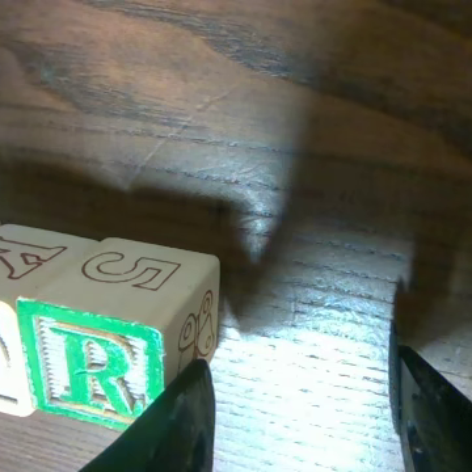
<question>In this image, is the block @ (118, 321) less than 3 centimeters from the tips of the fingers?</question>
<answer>No</answer>
